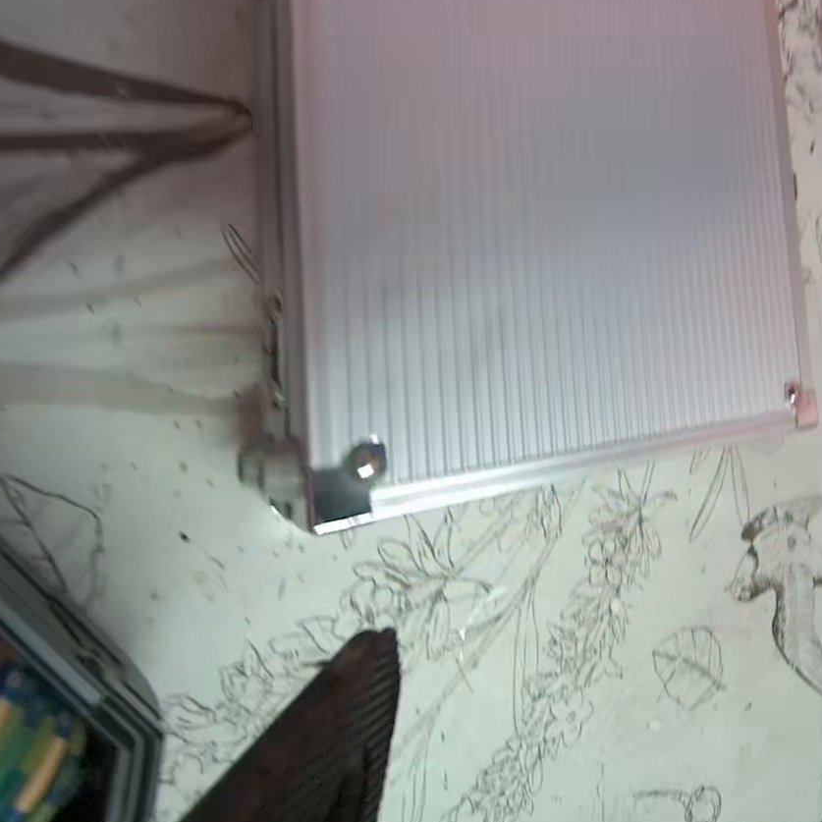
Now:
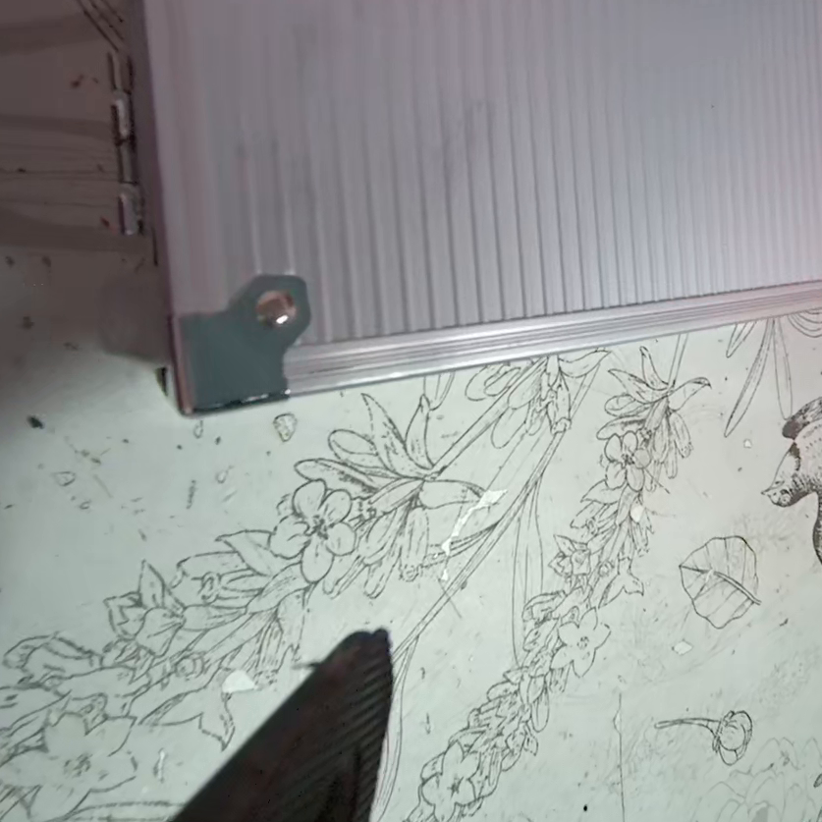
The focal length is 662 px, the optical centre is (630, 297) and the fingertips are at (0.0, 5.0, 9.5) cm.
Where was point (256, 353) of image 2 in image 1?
[356, 494]
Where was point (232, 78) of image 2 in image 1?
[348, 321]
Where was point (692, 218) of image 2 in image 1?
[649, 378]
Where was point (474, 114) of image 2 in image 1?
[492, 324]
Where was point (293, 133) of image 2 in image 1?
[379, 349]
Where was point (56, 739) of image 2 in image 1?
[181, 775]
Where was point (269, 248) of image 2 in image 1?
[363, 424]
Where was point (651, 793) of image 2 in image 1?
out of view
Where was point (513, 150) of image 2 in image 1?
[517, 345]
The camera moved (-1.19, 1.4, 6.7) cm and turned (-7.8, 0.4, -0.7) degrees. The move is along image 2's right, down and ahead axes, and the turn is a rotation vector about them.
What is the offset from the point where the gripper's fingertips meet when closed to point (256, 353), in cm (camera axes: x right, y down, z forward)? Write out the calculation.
Match in image 1: (356, 494)
Lens distortion: small
With the camera's turn undone = (356, 494) rotated by (7.8, -0.4, 0.7) degrees = (357, 396)
Disparity in x = 357 - 256 = 101 px
Pixels from centre = 357 - 630 = -273 px
Depth = (focal length · move right - pixels from centre · move ahead) / disparity = (662 · (-1.19) - (-273) · 6.7) / 101 = (-787.78 - (-1829.1)) / 101 = 1041.32 / 101 = 10.3 cm
Right of the camera = (x - centre x) · depth / focal length = (256 - 630) · 10.3 / 662 = -5.8 cm
Down from the camera = (y - centre y) · depth / focal length = (353 - 297) · 10.3 / 662 = 0.9 cm
From the fingertips = (right, down, depth) - fingertips = (-5.8, 0.9, 10.3) - (0.0, 5.0, 9.5) = (-5.8, -4.1, 0.8) cm
Between the fingers? no
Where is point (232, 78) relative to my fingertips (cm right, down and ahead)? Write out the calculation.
Match in image 1: (348, 321)
Lens distortion: small, but non-square pixels can throw off triangulation
Depth by eye ≈ 10.5 cm
Right of the camera ≈ -6.3 cm
Down from the camera ≈ -3.3 cm
From the fingertips = (right, down, depth) - fingertips = (-6.3, -3.3, 10.5) - (0.0, 5.0, 9.5) = (-6.3, -8.3, 1.0) cm
Between the fingers? no
